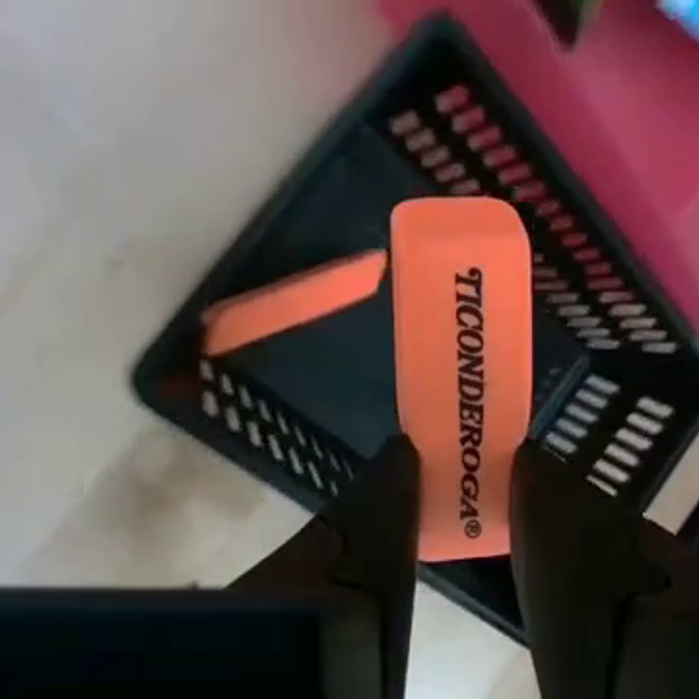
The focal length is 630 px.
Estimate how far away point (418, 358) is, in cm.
9.5
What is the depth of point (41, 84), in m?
0.159
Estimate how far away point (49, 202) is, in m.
0.165
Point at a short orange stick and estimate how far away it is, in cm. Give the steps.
Pixel: (457, 369)
Edge pixels: (457, 199), (473, 558)
Size in the image = √((473 − 457)² + (558 − 199)²) = 359 px
True size ≈ 5.7 cm
Distance = focal length × true size ÷ size in the image = 630 × 5.7 ÷ 359 = 10.0 cm
